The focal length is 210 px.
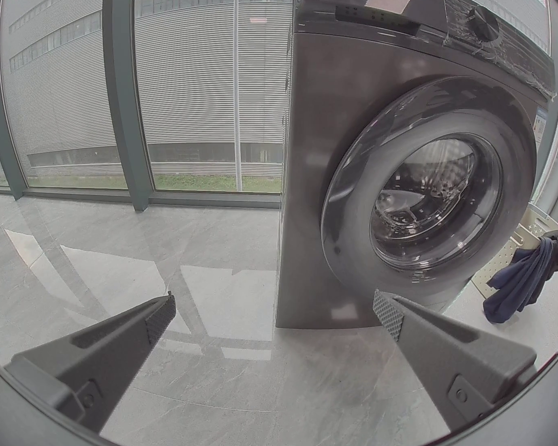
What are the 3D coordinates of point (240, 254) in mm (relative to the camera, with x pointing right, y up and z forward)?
(-163, -137, 895)

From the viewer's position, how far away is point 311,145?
294mm

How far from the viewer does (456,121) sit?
0.24 meters

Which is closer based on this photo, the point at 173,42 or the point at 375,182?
the point at 375,182

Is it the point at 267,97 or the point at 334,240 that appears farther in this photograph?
the point at 267,97

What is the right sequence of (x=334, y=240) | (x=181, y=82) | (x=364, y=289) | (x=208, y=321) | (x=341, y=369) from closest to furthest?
(x=334, y=240)
(x=364, y=289)
(x=341, y=369)
(x=208, y=321)
(x=181, y=82)

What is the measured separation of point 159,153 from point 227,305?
0.91 m

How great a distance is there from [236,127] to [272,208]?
484mm

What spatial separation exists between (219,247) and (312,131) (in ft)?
2.45

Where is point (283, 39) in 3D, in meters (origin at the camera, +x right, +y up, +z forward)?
(0.026, 0.806, 0.720)

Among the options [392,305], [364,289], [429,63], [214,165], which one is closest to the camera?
[392,305]

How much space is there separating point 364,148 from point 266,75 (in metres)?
0.82

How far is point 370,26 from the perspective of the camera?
0.19 metres

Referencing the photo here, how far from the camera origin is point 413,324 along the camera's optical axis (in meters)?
0.07

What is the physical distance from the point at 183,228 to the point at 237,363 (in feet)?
2.28

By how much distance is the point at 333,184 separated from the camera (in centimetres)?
29.7

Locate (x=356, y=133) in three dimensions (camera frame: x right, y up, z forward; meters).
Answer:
(0.115, 0.128, 0.281)

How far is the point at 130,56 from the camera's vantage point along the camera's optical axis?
0.69 metres

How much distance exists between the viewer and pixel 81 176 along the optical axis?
1077 mm

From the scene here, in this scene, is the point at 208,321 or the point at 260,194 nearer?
the point at 208,321

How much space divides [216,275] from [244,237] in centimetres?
24.8

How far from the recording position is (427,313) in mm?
71

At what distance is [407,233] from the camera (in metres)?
0.47
